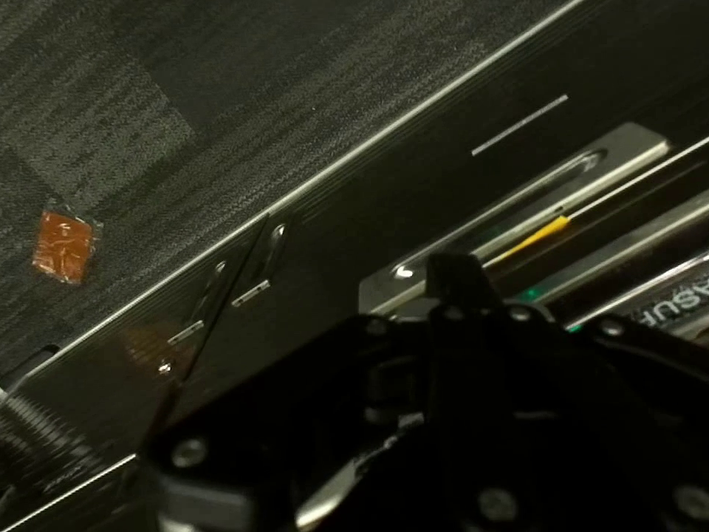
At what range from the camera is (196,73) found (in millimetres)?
978

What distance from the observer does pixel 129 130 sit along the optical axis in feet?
3.370

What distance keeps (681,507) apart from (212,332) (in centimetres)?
52.9

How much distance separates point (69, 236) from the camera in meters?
1.128

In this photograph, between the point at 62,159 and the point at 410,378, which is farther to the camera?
the point at 62,159

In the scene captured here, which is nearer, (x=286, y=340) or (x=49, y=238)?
(x=286, y=340)

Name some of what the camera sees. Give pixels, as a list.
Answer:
- yellow strip [535, 237]

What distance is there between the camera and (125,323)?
0.907m

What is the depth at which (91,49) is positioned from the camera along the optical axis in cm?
96.5

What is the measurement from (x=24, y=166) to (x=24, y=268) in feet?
0.754

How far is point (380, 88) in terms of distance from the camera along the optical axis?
98.0cm

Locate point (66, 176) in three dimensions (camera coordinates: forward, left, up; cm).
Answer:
(107.2, 56.5, 17.5)

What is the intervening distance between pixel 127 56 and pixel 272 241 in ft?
1.642

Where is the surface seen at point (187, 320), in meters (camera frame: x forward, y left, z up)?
(0.662, 0.203, -0.066)

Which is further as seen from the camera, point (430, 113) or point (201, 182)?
point (201, 182)

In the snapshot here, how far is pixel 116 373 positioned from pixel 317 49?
0.628 m

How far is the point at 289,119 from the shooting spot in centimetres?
101.1

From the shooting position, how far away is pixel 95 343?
0.913 m
